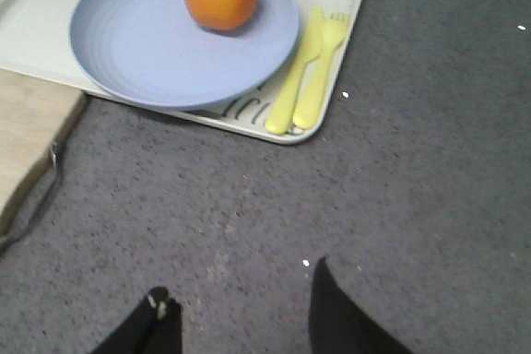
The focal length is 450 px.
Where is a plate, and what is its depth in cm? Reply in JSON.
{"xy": [138, 42], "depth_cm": 47.5}
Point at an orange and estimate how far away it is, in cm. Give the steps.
Location: (220, 5)
Endpoints: (187, 6), (255, 6)
Size in the image = 255 - 187 = 68 px
Actual size ≈ 6.6 cm
Depth = focal length * actual size / size in the image = 450 * 6.6 / 68 = 43.7 cm
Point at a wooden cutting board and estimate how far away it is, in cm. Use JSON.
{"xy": [3, 118], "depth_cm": 42.2}
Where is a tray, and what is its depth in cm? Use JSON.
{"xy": [21, 37], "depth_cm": 48.5}
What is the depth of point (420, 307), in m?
0.34
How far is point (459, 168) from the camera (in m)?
0.40
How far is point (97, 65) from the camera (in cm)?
44.0
